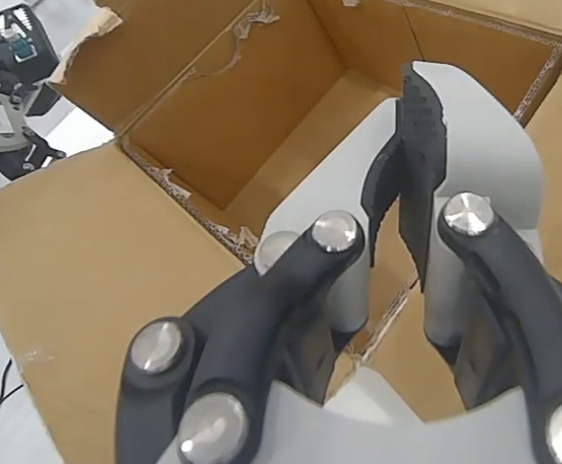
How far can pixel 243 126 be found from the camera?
52.8 cm

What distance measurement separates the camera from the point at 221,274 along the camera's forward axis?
1.070 feet

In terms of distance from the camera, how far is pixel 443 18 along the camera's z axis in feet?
1.119

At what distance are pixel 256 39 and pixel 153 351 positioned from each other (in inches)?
17.48

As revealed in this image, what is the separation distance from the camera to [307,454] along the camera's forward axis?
0.223 feet

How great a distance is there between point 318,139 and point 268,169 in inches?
2.52

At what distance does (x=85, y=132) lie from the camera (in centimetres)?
77.0

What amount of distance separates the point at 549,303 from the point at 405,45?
1.300 ft

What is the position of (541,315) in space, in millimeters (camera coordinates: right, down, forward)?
(38, 14, 70)

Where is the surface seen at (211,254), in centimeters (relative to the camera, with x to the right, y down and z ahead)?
(-4.3, 1.3, 33.8)

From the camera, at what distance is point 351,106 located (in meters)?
0.543

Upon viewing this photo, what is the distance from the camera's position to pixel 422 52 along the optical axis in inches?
16.02

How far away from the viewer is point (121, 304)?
0.326 m

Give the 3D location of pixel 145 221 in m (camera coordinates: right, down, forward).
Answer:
(-0.091, -0.009, 0.372)

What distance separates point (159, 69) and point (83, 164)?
0.099m

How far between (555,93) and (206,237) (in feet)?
0.789

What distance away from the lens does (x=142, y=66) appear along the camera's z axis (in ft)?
1.451
